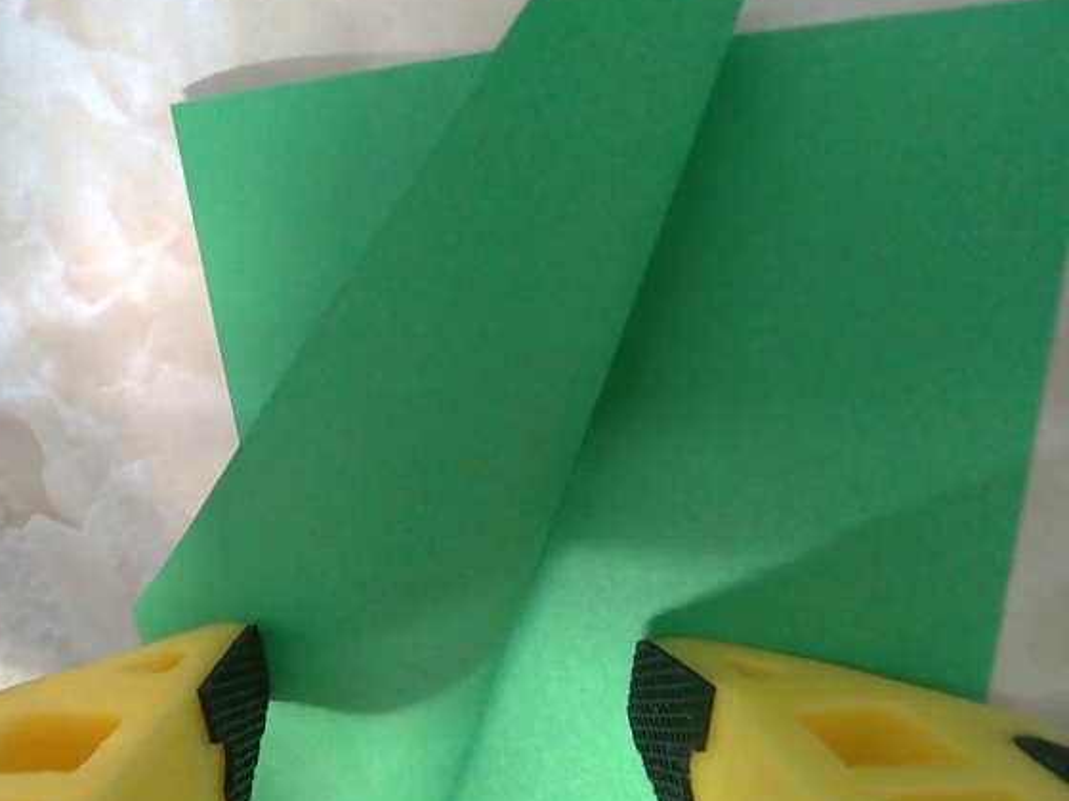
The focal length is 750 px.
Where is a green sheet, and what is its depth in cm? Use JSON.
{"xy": [430, 243], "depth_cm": 8.0}
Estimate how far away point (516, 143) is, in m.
0.074
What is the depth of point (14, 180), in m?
0.127
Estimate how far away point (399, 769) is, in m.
0.106
